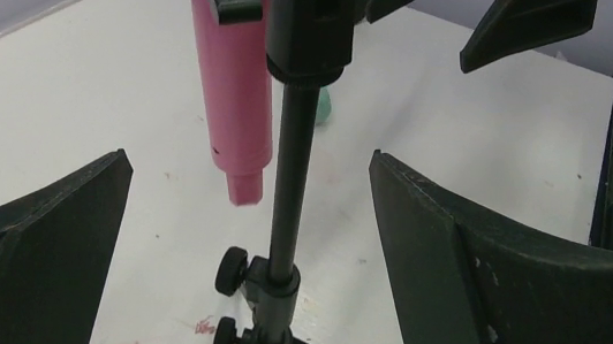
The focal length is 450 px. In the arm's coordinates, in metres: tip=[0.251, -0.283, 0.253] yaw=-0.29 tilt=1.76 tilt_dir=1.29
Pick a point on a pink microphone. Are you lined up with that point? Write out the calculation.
Pink microphone: pixel (235, 77)
Where the gripper would land, going straight down: (248, 282)
Offset right in the image: about -0.007 m
Offset up in the image: about 0.055 m
Image right, in the arm's axes = (cos(yaw), sin(yaw)) = (cos(-0.29), sin(-0.29)) = (0.958, -0.286)
Image up, in the arm's axes = (-sin(yaw), cos(yaw)) = (0.286, 0.958)
Move = offset right * image right + offset up * image up = -0.007 * (0.958, -0.286) + 0.055 * (0.286, 0.958) = (0.009, 0.055) m
Goal = tip + move = (0.251, -0.283) + (0.009, 0.055) = (0.260, -0.228) m
Length of the move = sqrt(0.009^2 + 0.055^2) = 0.056 m
Lined up (within 0.02 m)? 0.056 >= 0.02, so no
